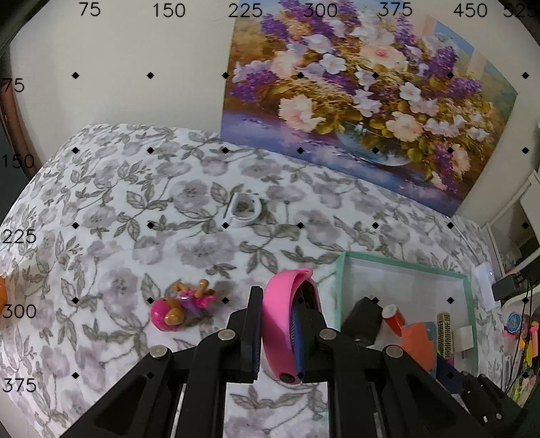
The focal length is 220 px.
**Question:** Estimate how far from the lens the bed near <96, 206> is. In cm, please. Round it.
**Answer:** Maybe 30 centimetres.

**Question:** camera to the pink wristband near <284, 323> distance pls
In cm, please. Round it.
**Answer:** Around 9 centimetres.

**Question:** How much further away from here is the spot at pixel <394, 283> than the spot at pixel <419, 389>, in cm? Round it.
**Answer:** The spot at pixel <394, 283> sits 25 centimetres further back.

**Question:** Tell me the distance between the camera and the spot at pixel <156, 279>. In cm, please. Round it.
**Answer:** Estimated at 25 centimetres.

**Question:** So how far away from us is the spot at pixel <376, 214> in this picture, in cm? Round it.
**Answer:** Close to 37 centimetres.

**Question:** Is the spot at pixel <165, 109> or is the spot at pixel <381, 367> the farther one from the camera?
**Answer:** It would be the spot at pixel <165, 109>.

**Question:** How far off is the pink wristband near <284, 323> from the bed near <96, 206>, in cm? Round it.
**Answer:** Approximately 38 centimetres.

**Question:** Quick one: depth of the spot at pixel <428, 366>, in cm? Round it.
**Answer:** 11 centimetres or so.

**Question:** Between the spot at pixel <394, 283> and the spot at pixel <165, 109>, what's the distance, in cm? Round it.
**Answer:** The distance is about 59 centimetres.

